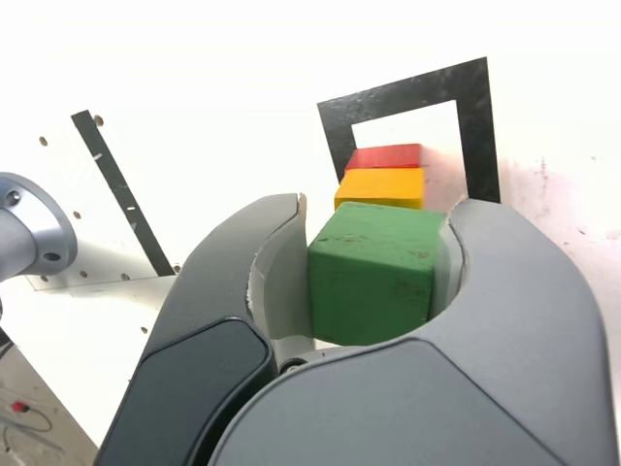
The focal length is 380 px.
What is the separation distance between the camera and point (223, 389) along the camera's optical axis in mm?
62

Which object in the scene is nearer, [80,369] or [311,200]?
[311,200]

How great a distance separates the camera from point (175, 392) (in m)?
0.063

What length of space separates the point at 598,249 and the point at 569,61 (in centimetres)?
11.4

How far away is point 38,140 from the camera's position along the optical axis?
30.9cm

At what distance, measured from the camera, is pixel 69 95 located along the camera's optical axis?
0.919 feet

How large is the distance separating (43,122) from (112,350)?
0.842ft

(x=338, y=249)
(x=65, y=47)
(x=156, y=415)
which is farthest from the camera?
(x=65, y=47)

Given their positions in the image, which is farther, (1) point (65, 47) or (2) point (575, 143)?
(1) point (65, 47)

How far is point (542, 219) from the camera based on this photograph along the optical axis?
9.11 inches

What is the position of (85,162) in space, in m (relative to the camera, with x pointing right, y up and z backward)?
(-0.181, 0.058, -0.306)

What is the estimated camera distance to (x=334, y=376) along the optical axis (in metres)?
0.058

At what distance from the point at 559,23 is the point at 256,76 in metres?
0.164

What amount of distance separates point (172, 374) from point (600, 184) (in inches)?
9.71

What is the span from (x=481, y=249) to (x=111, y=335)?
0.433 m

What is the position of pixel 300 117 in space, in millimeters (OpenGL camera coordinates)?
(-5, 74, -241)

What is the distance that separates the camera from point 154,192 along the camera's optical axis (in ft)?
0.991

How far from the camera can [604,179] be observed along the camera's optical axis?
0.212m

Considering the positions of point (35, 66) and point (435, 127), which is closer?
point (435, 127)

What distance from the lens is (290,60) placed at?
0.227 meters

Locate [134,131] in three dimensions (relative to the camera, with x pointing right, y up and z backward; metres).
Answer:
(-0.129, 0.076, -0.280)

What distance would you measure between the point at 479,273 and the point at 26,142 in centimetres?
36.9

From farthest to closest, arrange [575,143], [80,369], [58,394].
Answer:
[58,394] → [80,369] → [575,143]
